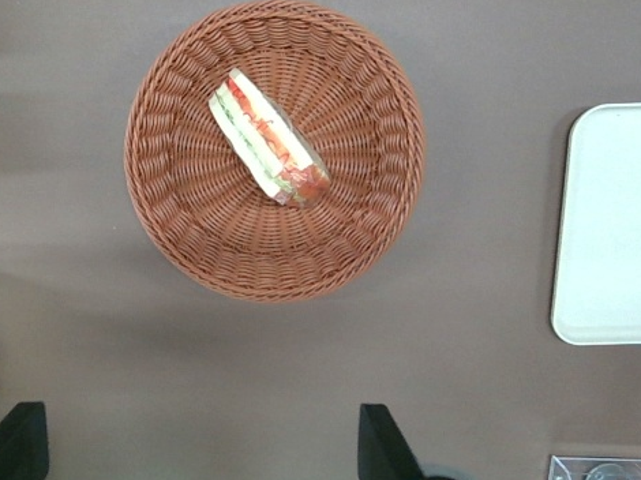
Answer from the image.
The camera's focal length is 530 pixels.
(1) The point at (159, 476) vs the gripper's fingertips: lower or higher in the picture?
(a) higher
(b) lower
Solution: (b) lower
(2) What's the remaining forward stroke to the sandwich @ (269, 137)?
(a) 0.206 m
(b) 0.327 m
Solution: (b) 0.327 m
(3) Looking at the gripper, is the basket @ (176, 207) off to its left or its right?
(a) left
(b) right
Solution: (a) left
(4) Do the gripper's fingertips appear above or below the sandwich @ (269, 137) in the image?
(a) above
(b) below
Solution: (b) below
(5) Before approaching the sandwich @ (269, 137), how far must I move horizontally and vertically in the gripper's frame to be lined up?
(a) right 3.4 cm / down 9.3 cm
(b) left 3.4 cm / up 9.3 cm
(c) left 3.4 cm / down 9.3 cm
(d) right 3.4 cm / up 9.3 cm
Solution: (d) right 3.4 cm / up 9.3 cm
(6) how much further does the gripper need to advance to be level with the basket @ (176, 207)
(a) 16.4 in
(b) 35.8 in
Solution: (a) 16.4 in
